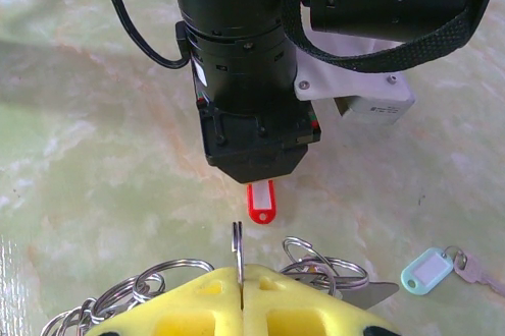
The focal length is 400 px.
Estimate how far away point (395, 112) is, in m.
0.235
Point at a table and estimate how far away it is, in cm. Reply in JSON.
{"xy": [89, 151], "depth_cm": 32.6}
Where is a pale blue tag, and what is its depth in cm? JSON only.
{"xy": [426, 273], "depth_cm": 30.3}
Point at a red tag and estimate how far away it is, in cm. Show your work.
Location: (261, 203)
Opposite edges: (247, 203), (275, 202)
Size in the image = √((275 − 247)² + (203 − 202)²) = 28 px
True size ≈ 2.2 cm
Distance = focal length × true size / size in the image = 400 × 2.2 / 28 = 31.4 cm
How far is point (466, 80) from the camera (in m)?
0.435
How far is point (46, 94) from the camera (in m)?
0.352
